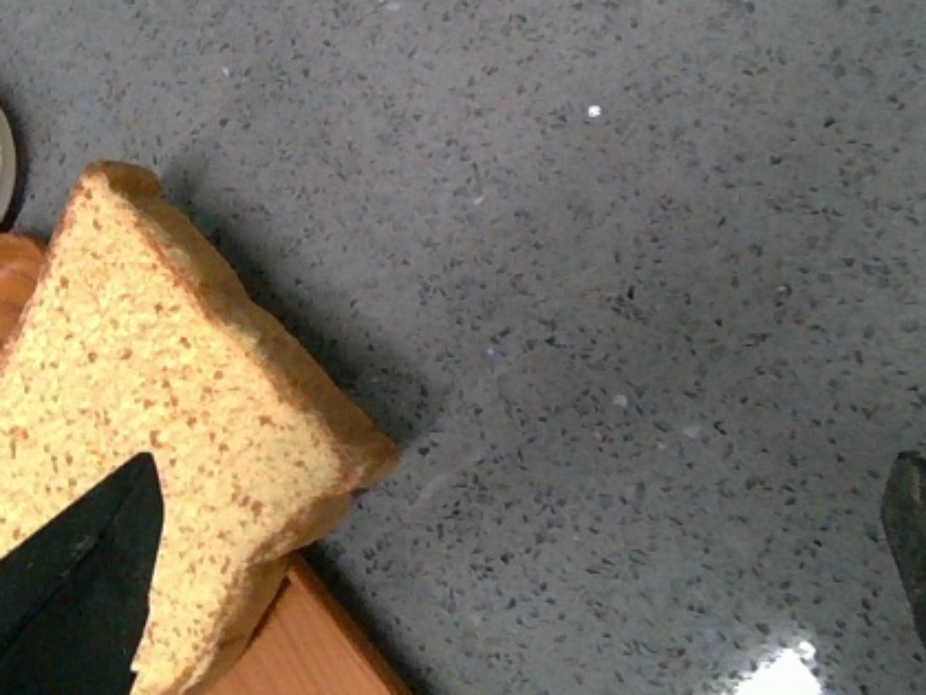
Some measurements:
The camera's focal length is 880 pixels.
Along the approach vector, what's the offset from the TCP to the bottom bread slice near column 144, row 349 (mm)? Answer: 109 millimetres
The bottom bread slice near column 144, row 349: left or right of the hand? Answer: left
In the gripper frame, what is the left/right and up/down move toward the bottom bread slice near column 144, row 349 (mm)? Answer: left 82 millimetres, then down 59 millimetres
